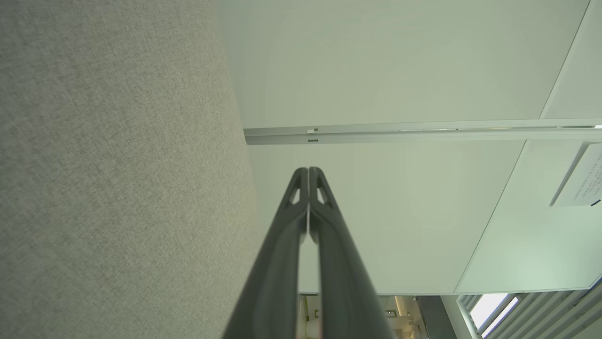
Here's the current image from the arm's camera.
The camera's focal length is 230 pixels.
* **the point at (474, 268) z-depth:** 1011 millimeters
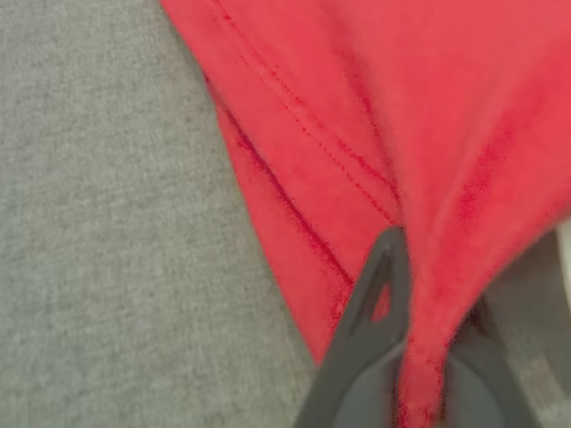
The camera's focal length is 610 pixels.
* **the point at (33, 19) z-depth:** 200 millimeters
